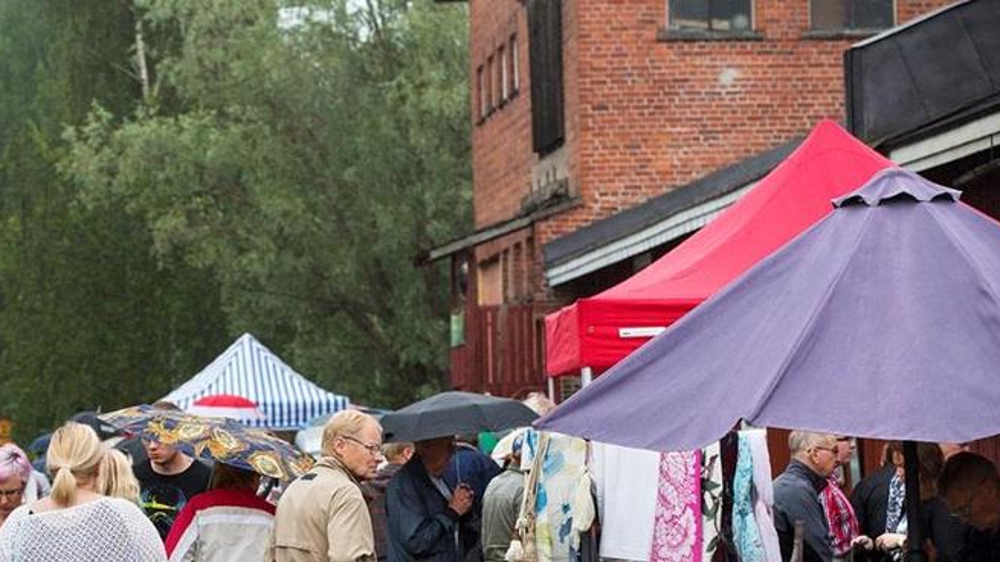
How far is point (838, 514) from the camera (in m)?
12.156
